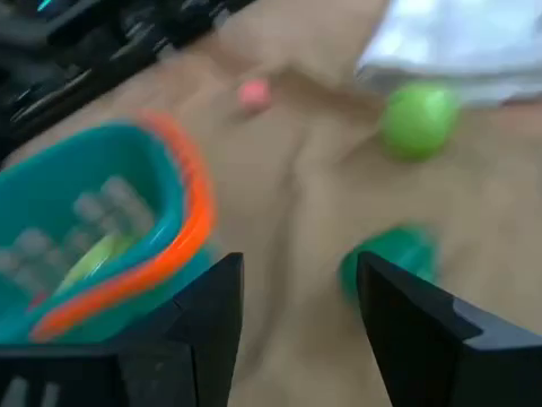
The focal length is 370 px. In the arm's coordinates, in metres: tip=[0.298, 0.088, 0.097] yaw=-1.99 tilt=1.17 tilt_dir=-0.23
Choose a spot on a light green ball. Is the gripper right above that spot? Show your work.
Light green ball: at (419, 117)
Spot straight below the gripper: (378, 382)
Error right in the picture ≈ 0.065 m
Error up in the picture ≈ 0.149 m
Picture right, in the arm's axes = (cos(yaw), sin(yaw)) = (cos(-1.99), sin(-1.99)) = (-0.407, -0.913)
Picture up, in the arm's axes = (-sin(yaw), cos(yaw)) = (0.913, -0.407)
Move = error right × picture right + error up × picture up = 0.065 × (-0.407, -0.913) + 0.149 × (0.913, -0.407) = (0.110, -0.120) m
Target = tip + move = (0.298, 0.088) + (0.110, -0.120) = (0.408, -0.032) m
Distance to move = √(0.110² + (-0.120)²) = 0.163 m
Lined up (within 0.02 m)? 0.163 ≥ 0.02, so no
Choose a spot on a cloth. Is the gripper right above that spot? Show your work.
Cloth: at (517, 201)
Spot straight below the gripper: (378, 382)
Error right in the picture ≈ 0.101 m
Error up in the picture ≈ 0.090 m
Picture right, in the arm's axes = (cos(yaw), sin(yaw)) = (cos(-1.99), sin(-1.99)) = (-0.407, -0.913)
Picture up, in the arm's axes = (-sin(yaw), cos(yaw)) = (0.913, -0.407)
Move = error right × picture right + error up × picture up = 0.101 × (-0.407, -0.913) + 0.090 × (0.913, -0.407) = (0.041, -0.129) m
Target = tip + move = (0.298, 0.088) + (0.041, -0.129) = (0.339, -0.041) m
Distance to move = √(0.041² + (-0.129)²) = 0.135 m
Lined up (within 0.02 m)? 0.135 ≥ 0.02, so no
